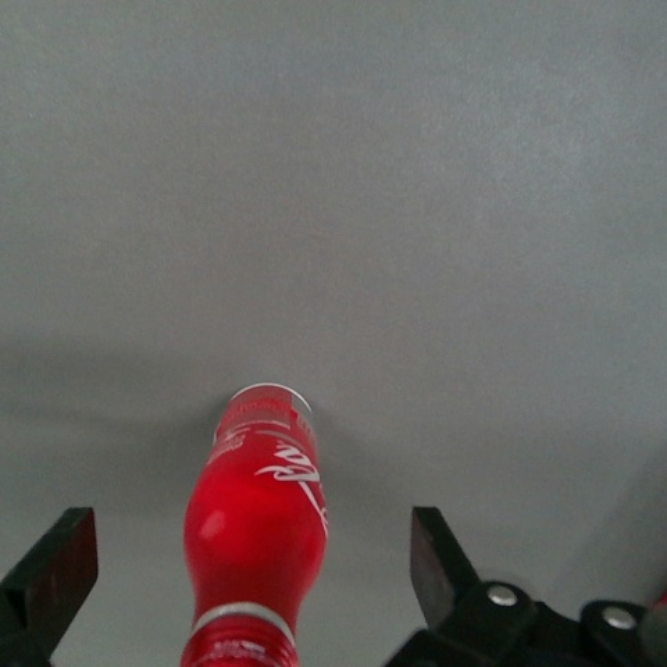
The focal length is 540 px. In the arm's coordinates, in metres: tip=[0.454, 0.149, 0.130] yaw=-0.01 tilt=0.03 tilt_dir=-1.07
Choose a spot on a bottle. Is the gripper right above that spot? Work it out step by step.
Bottle: pixel (253, 523)
Spot straight below the gripper: (253, 465)
Error right in the picture: about 0.000 m
Error up in the picture: about -0.010 m
Picture right, in the arm's axes = (cos(yaw), sin(yaw)) = (cos(-0.01), sin(-0.01)) = (1.000, -0.010)
Picture up, in the arm's axes = (-sin(yaw), cos(yaw)) = (0.010, 1.000)
Move = error right * picture right + error up * picture up = 0.000 * (1.000, -0.010) + (-0.010) * (0.010, 1.000) = (0.000, -0.010) m
Goal = tip + move = (0.454, 0.149) + (0.000, -0.010) = (0.454, 0.139) m
Length of the move = sqrt(0.000^2 + (-0.010)^2) = 0.010 m
Lined up (within 0.02 m)? 0.010 < 0.02, so yes
